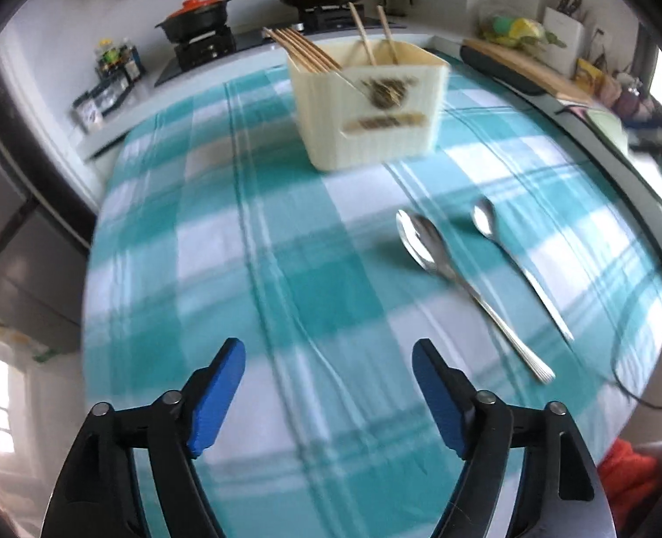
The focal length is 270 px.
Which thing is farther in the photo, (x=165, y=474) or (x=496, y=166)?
(x=496, y=166)

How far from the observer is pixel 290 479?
0.504 ft

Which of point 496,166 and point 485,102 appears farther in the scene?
point 485,102

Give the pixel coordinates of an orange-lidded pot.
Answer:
(196,13)

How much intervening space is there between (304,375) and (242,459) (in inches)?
3.41

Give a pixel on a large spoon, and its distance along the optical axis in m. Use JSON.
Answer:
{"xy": [421, 244], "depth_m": 0.226}

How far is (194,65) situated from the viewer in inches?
20.21

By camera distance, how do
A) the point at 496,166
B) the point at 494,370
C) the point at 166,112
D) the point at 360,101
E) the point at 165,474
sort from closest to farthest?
the point at 165,474 → the point at 494,370 → the point at 360,101 → the point at 496,166 → the point at 166,112

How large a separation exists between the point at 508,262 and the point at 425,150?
0.167 meters

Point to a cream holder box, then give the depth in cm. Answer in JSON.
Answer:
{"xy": [369, 108], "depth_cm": 23.2}

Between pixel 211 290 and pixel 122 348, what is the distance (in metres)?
0.123

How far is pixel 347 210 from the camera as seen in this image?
0.888ft

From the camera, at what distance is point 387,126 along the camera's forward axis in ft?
0.844

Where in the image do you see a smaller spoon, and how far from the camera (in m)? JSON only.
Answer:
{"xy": [484, 220], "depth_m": 0.237}

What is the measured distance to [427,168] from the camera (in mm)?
296

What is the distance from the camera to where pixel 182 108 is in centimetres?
46.2

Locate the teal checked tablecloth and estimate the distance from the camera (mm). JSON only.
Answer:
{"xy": [207, 226], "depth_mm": 276}

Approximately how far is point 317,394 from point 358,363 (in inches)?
1.54

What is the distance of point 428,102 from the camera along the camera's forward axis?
0.237 meters

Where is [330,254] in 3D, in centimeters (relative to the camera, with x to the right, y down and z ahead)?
(0.0, -1.3, 24.6)

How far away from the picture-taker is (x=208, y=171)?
32.7 centimetres

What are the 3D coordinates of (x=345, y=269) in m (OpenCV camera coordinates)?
(0.013, 0.000, 0.238)
